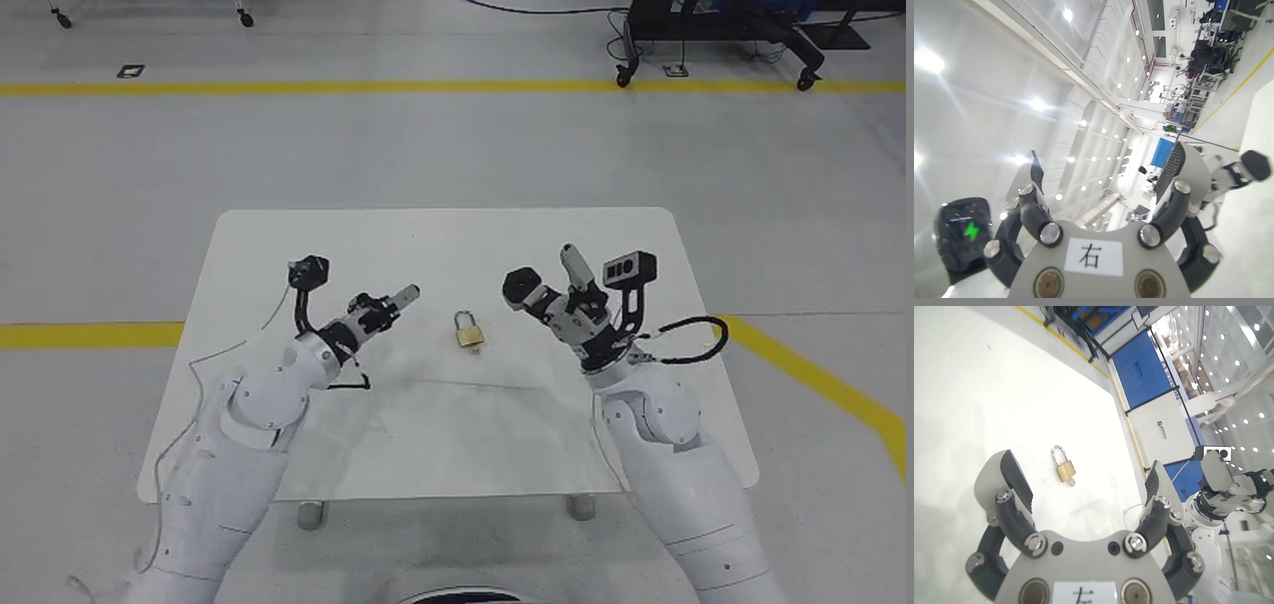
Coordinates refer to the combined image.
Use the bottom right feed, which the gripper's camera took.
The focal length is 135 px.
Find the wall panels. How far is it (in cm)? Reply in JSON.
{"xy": [1139, 379], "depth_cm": 287.5}
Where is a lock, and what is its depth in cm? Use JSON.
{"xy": [1066, 471], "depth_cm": 29.1}
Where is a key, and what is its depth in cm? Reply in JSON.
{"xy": [1072, 482], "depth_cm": 31.0}
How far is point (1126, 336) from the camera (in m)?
2.664
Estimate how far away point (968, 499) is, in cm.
16.2
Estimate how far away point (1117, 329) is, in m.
2.428
